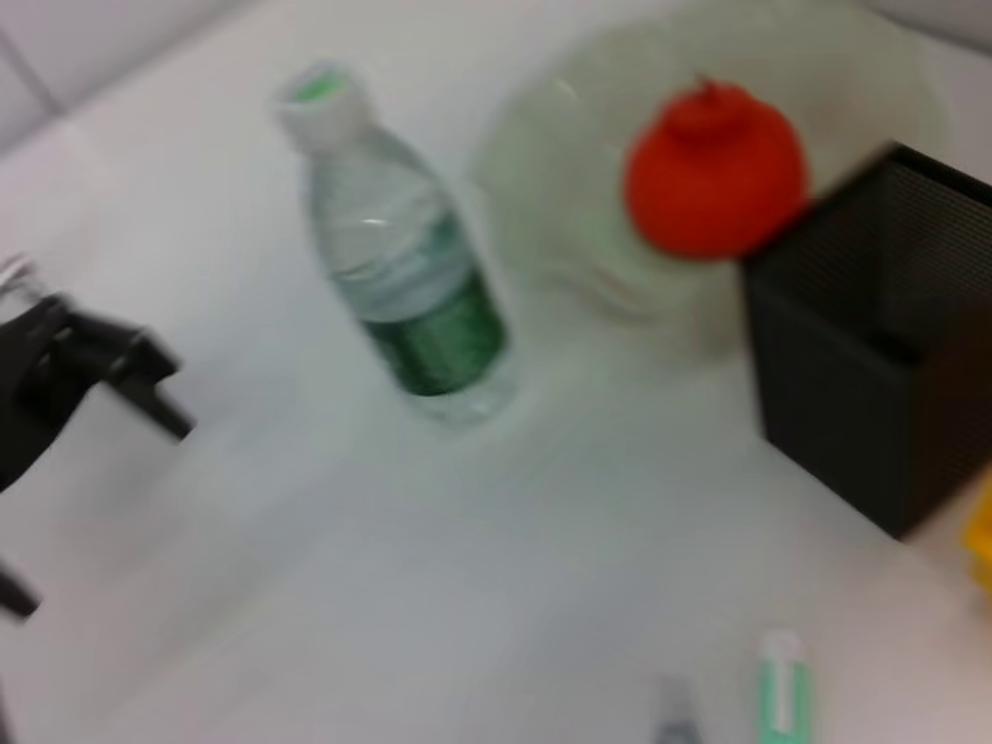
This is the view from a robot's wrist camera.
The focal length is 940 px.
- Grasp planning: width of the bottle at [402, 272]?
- 0.057 m
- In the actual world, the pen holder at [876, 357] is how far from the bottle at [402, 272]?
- 0.179 m
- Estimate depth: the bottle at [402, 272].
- 0.369 m
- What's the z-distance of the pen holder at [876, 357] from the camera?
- 0.279 m
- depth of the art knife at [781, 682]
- 0.334 m
